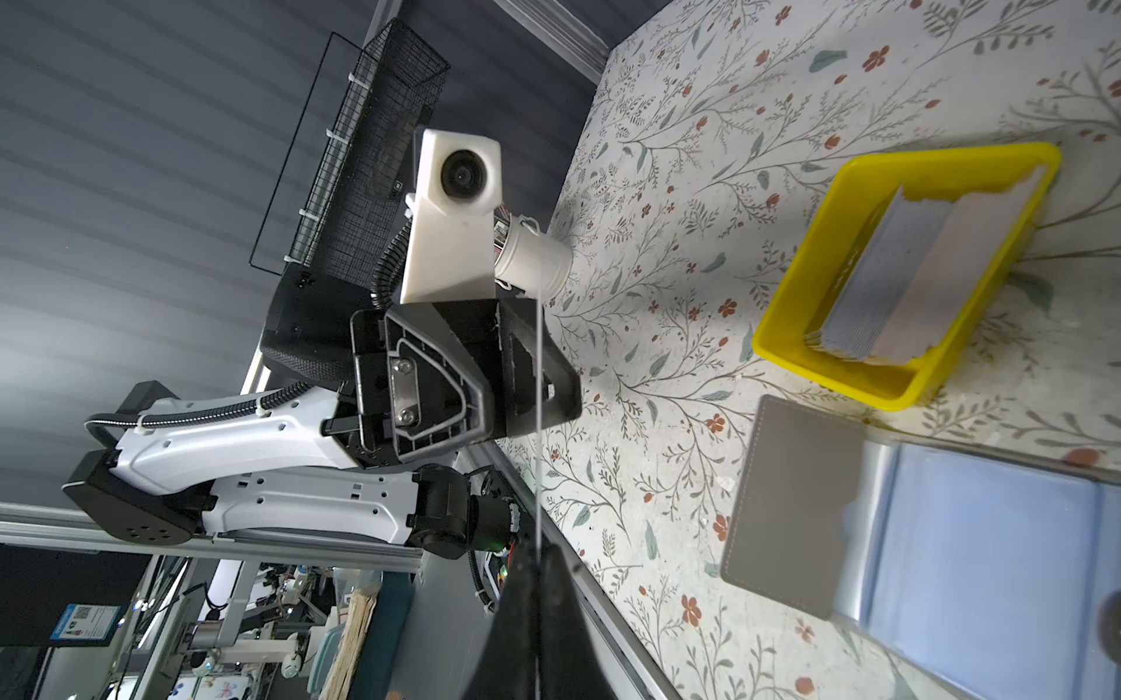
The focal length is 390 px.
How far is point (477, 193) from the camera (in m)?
0.185
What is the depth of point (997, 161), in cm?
19.4
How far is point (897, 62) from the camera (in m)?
0.284
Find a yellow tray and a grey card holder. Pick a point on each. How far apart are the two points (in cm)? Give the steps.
Yellow tray: at (947, 173), depth: about 21.4 cm
Grey card holder: at (784, 550), depth: about 22.0 cm
Difference across the image: about 21.4 cm
Depth difference = 22.0 - 21.4 = 0.6 cm
Distance = sqrt(difference across the image^2 + depth difference^2) = sqrt(21.4^2 + 0.6^2) = 21.4 cm
